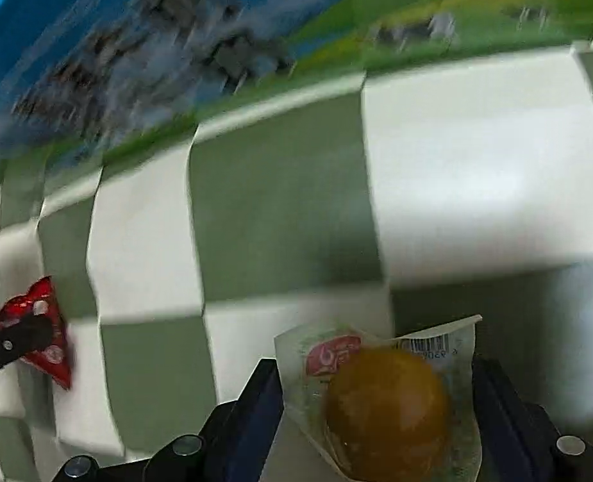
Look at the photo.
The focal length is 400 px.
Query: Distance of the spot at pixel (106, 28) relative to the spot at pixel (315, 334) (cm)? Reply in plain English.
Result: Straight-line distance, the spot at pixel (315, 334) to the spot at pixel (106, 28): 11.7 centimeters.
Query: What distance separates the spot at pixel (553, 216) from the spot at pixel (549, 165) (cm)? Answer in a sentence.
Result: The 3D distance between the spot at pixel (553, 216) and the spot at pixel (549, 165) comes to 1.6 centimeters.
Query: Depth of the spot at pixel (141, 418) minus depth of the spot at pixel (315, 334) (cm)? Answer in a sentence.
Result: The depth of the spot at pixel (141, 418) minus the depth of the spot at pixel (315, 334) comes out to 5.2 centimeters.
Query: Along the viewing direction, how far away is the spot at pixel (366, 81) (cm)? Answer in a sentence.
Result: The depth of the spot at pixel (366, 81) is 13.0 centimeters.
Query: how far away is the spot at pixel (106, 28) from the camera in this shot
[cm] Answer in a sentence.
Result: The depth at the spot at pixel (106, 28) is 10.0 centimeters.
